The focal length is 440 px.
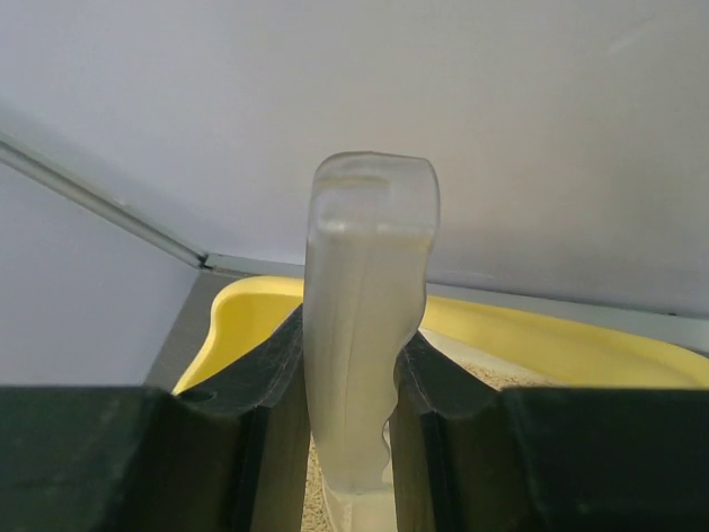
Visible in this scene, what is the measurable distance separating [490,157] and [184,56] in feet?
0.58

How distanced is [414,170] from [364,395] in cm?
5.9

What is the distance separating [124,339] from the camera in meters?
0.69

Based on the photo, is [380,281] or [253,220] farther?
[253,220]

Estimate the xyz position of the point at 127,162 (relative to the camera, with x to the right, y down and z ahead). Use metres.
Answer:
(-0.236, -0.107, 0.458)

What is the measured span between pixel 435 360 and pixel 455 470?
4.6 cm

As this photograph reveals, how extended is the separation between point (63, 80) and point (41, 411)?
0.39 meters

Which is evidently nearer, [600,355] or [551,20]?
[551,20]

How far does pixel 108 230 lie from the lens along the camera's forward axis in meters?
0.66

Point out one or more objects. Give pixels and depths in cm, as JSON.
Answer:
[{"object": "bag", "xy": [369, 220], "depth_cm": 9.4}]

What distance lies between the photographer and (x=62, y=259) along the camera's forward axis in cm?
62.1

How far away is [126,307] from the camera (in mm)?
690

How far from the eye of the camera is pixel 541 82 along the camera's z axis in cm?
16.7

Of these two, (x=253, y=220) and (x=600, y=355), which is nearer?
(x=600, y=355)

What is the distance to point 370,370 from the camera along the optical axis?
0.11 m

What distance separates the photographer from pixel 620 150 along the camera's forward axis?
182 millimetres

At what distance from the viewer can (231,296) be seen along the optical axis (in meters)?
0.32

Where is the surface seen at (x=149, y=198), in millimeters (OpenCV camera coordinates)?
(-260, -85, 560)
